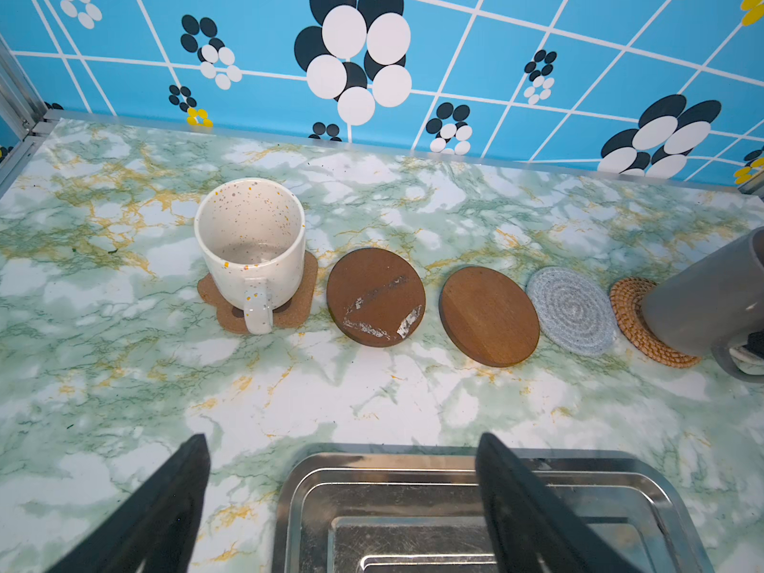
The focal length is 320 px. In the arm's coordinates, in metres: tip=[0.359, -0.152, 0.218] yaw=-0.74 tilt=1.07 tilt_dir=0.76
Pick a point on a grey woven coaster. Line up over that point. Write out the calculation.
Grey woven coaster: pixel (570, 301)
Going straight down, the gripper lands at: (306, 483)
Gap right in the image: about 0.300 m
Gap up in the image: about 0.168 m
Image right, in the arm's axes = (cos(yaw), sin(yaw)) = (cos(-0.74), sin(-0.74)) = (0.738, -0.674)
Image up, in the arm's axes = (-sin(yaw), cos(yaw)) = (0.674, 0.738)
Move = gap right * image right + gap up * image up = 0.300 * (0.738, -0.674) + 0.168 * (0.674, 0.738) = (0.335, -0.078) m
New position = tip + move = (0.359, -0.152) + (0.335, -0.078) = (0.694, -0.230) m
Distance to move = sqrt(0.335^2 + (-0.078)^2) = 0.344 m
Already lined up (within 0.02 m)? 0.344 >= 0.02, so no
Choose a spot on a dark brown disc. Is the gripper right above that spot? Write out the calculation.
Dark brown disc: pixel (376, 295)
Going straight down, the gripper lands at: (306, 483)
Gap right in the image: about 0.067 m
Gap up in the image: about 0.161 m
Image right, in the arm's axes = (cos(yaw), sin(yaw)) = (cos(-0.74), sin(-0.74)) = (0.738, -0.674)
Image up, in the arm's axes = (-sin(yaw), cos(yaw)) = (0.674, 0.738)
Move = gap right * image right + gap up * image up = 0.067 * (0.738, -0.674) + 0.161 * (0.674, 0.738) = (0.158, 0.074) m
New position = tip + move = (0.359, -0.152) + (0.158, 0.074) = (0.517, -0.078) m
Distance to move = sqrt(0.158^2 + 0.074^2) = 0.174 m
Lined up (within 0.02 m)? 0.174 >= 0.02, so no
